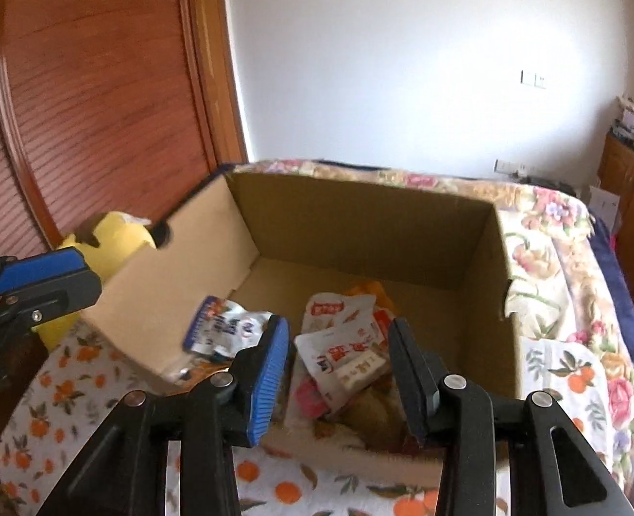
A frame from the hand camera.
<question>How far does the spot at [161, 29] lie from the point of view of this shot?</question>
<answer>25.9 inches from the camera.</answer>
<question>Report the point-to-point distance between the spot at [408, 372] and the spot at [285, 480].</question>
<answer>It's about 7.5 inches.</answer>
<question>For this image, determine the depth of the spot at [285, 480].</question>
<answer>Looks like 7.6 inches.</answer>
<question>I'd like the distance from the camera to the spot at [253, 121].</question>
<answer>Estimated at 78.8 inches.</answer>
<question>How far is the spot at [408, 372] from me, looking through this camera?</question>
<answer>3.3 inches from the camera.</answer>
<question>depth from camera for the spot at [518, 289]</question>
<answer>The camera is 24.7 inches from the spot at [518, 289].</answer>
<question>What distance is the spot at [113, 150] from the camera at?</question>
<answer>Roughly 26.4 inches.</answer>
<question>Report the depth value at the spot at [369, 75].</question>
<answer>It's roughly 60.0 inches from the lens.</answer>
